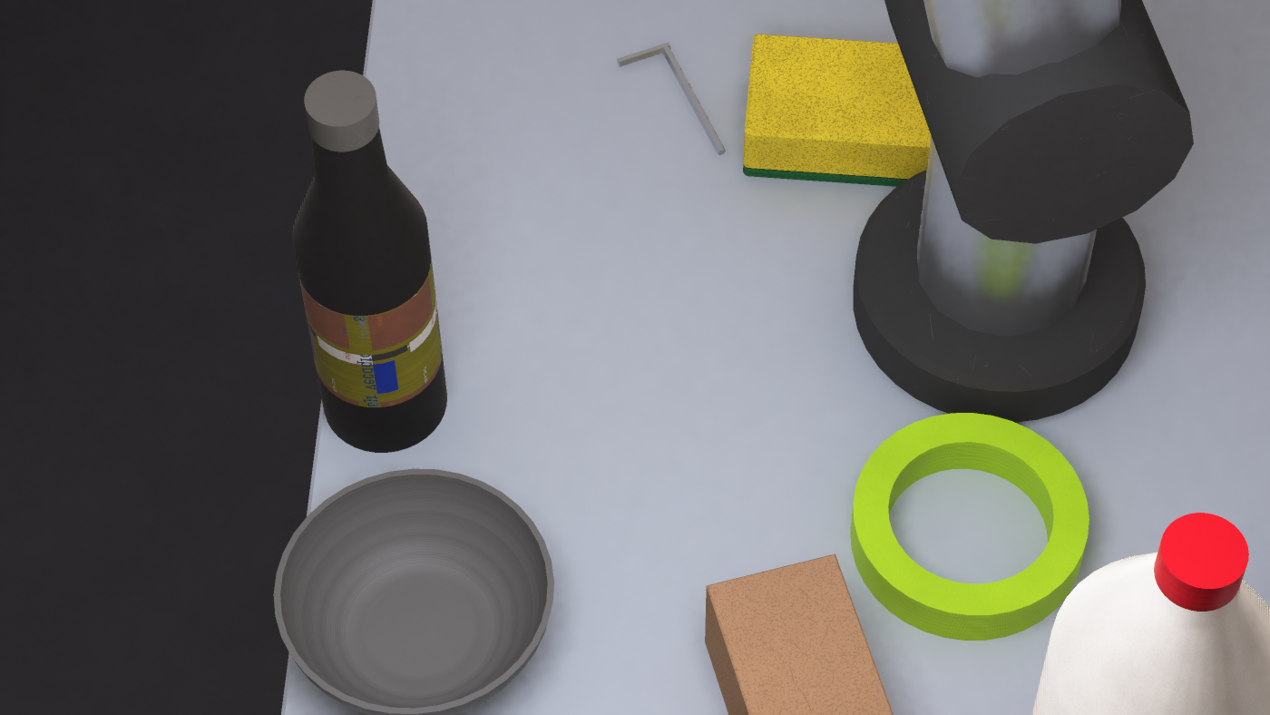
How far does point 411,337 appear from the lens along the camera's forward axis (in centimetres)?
130.2

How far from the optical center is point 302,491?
2.192 meters

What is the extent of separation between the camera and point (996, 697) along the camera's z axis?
1295 millimetres

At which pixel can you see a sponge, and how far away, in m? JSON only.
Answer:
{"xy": [833, 112], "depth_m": 1.436}

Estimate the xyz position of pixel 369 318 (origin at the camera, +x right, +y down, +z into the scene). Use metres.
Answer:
(-0.118, -0.017, 1.277)

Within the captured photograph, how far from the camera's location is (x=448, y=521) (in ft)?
4.356

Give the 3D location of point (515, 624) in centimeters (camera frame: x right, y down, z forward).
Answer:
(-5.4, 12.1, 130.4)

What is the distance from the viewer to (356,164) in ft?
3.969

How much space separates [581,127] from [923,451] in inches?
10.56

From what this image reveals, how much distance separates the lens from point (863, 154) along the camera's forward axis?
1.436 metres

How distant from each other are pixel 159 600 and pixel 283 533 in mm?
106

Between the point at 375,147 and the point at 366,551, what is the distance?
212mm

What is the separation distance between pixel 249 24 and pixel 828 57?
1091 millimetres

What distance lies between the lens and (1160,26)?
151.3 centimetres

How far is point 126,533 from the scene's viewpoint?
2.172m

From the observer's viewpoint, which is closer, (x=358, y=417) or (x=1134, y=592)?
(x=1134, y=592)

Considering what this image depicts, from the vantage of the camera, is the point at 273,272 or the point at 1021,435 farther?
the point at 273,272

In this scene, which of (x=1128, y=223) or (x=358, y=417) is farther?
(x=1128, y=223)
